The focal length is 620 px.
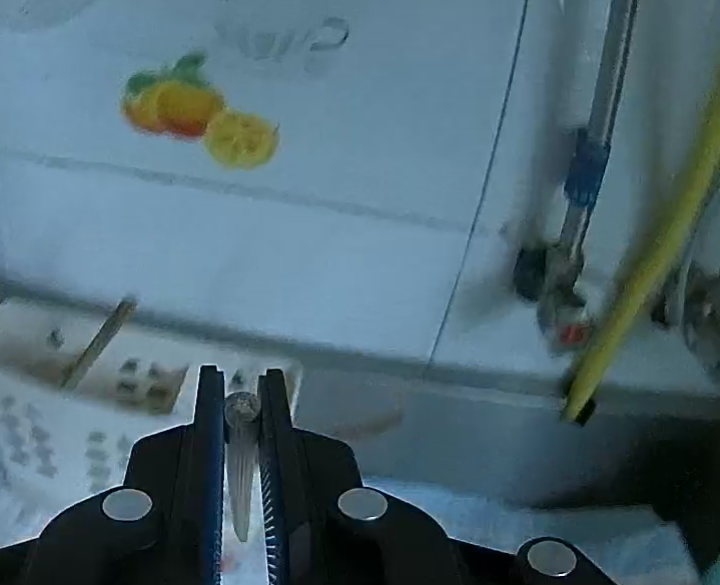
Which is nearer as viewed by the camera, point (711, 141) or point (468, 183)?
point (711, 141)

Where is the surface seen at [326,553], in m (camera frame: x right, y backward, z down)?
(-0.003, -0.082, 0.037)

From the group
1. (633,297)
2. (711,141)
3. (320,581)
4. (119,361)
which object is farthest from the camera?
(633,297)

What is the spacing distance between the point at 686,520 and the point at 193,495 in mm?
572

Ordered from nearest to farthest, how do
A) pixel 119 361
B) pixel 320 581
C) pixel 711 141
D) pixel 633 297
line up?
pixel 320 581 → pixel 711 141 → pixel 119 361 → pixel 633 297

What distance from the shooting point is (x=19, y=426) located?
335 millimetres

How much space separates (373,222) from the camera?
39.4 cm

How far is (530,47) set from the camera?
0.34m

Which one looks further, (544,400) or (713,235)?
(544,400)

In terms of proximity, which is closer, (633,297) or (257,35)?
(257,35)

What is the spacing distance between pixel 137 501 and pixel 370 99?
0.31 metres

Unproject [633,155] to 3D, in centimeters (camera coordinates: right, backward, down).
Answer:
(18.3, -37.0, -8.3)

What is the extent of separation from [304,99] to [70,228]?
189 millimetres

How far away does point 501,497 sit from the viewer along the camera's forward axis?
19.49 inches

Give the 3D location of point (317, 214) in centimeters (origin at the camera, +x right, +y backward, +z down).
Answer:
(-2.7, -39.1, -4.9)

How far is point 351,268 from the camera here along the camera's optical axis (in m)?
0.41

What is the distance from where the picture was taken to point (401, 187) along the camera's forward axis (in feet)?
1.25

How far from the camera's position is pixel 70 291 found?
422 millimetres

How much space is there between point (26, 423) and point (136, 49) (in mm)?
240

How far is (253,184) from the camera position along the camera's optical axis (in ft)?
1.25

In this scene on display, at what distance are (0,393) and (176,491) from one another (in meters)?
0.30

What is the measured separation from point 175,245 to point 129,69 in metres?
0.12

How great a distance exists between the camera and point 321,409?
0.45 meters
